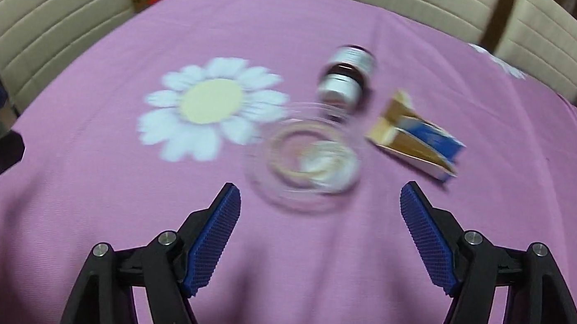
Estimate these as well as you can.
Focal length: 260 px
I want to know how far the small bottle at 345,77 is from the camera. around 21.7 centimetres
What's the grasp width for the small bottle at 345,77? around 4.1 centimetres
